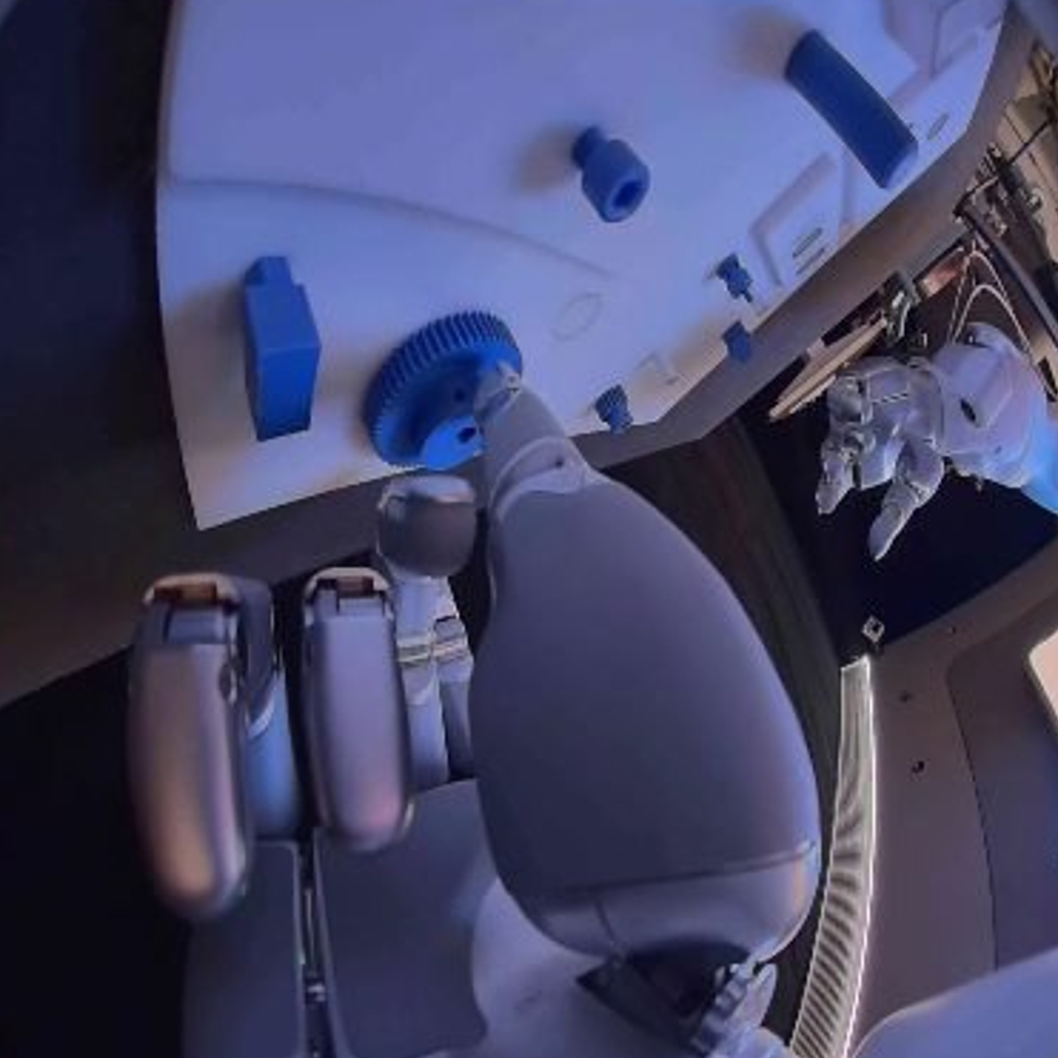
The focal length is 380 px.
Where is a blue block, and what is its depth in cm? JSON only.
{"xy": [278, 343], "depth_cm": 5.8}
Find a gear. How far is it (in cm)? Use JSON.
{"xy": [437, 383], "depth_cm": 11.7}
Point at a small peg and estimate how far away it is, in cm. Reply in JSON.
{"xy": [608, 172], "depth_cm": 6.0}
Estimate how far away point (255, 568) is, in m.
0.175
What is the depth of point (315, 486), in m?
0.145
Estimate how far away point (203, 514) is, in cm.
11.2
